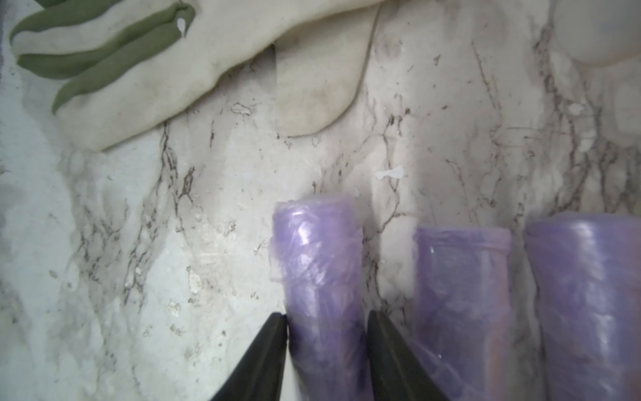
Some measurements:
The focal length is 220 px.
[request] How far back from the lens is the point at (209,245)? No need to be exact.
[reply] 5 inches.
[request] How far back from the lens is the point at (235,203)? No need to be exact.
[reply] 5 inches.
[request] How far back from the lens is the point at (162,74)? No need to be exact.
[reply] 4 inches.
